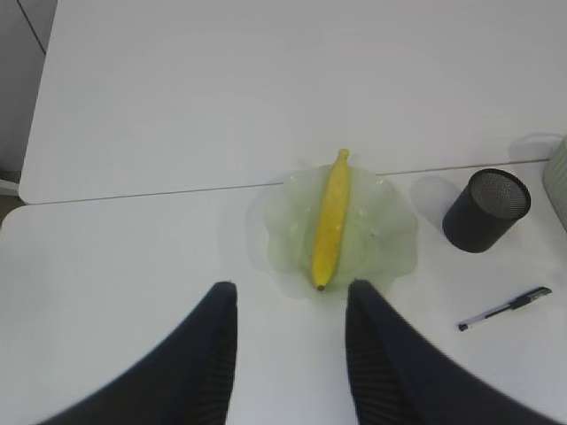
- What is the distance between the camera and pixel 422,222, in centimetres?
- Close to 67.3 centimetres.
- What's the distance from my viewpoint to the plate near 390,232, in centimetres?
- Roughly 63.7 centimetres from the viewpoint.
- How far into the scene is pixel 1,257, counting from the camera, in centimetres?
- It's 60.9 centimetres away.
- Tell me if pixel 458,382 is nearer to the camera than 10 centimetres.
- Yes
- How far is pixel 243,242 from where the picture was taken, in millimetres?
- Pixel 243,242 sits about 639 millimetres away.
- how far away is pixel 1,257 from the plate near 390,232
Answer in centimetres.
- Straight line: 54.9 centimetres.
